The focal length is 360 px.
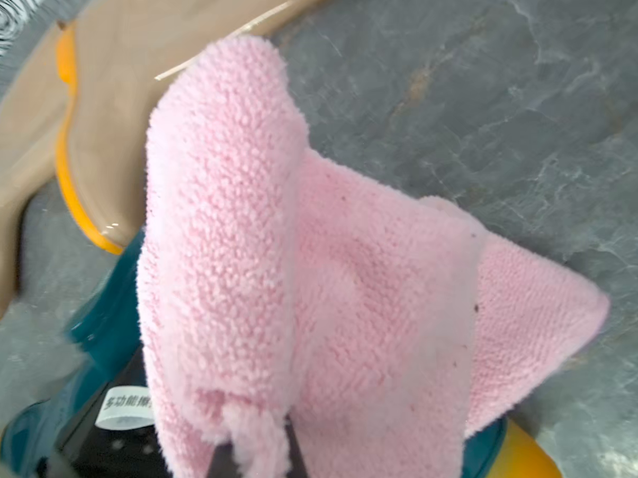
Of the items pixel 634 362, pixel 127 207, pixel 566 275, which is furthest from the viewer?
pixel 127 207

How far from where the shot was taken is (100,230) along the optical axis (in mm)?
254

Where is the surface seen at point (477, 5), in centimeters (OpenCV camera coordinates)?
(9.3, -13.2, 23.2)

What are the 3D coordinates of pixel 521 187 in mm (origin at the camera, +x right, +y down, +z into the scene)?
(111, -27, 223)

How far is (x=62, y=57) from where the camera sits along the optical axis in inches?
11.84

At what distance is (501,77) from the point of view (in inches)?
8.96

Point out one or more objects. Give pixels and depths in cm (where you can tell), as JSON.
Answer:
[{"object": "pink cloth", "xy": [252, 243], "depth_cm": 7.9}, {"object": "small white tag", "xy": [122, 408]}]

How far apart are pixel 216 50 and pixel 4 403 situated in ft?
1.968

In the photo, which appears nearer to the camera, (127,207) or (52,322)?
(127,207)

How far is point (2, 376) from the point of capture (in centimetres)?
43.3

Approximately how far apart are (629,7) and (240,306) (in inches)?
9.80

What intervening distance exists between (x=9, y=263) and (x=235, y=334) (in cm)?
50.3

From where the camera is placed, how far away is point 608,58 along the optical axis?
0.211 metres

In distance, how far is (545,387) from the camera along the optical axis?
0.218 m

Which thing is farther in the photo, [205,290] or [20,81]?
[20,81]

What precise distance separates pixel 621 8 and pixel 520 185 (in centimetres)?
9.3

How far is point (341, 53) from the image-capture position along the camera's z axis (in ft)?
0.861

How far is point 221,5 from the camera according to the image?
27.3 centimetres
